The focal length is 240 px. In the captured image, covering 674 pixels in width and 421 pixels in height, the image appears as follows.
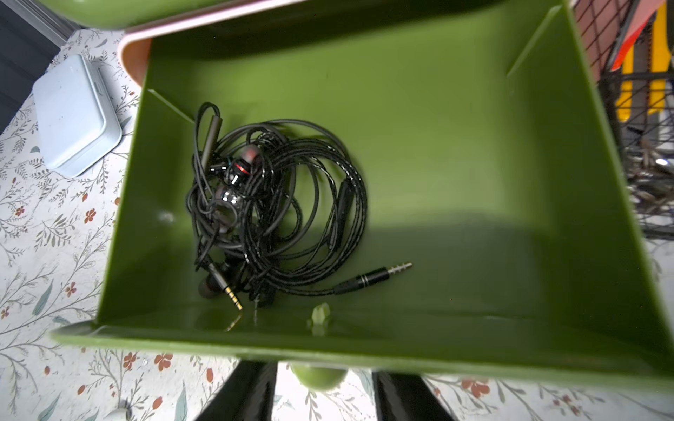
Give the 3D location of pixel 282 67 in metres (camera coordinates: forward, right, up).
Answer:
(0.138, -0.026, 0.076)

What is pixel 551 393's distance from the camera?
0.480 feet

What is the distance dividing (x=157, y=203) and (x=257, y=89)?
3.18 inches

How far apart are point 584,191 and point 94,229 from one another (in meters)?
0.409

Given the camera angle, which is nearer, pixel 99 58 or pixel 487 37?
pixel 487 37

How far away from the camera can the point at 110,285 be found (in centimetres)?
10.4

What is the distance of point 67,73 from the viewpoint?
1.163 ft

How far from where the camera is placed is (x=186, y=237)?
133 mm

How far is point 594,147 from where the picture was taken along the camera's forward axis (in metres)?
0.074

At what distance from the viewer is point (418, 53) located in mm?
119

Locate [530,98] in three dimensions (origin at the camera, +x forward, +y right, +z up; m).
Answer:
(0.094, 0.082, 0.040)

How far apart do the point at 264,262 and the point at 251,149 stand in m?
0.056

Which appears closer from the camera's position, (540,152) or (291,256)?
(540,152)

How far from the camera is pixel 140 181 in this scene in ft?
0.381

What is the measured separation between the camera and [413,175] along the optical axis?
115mm

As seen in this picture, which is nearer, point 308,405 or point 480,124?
point 480,124

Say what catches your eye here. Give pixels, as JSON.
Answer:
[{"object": "pale green knob", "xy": [318, 376]}]

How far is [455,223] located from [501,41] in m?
0.078
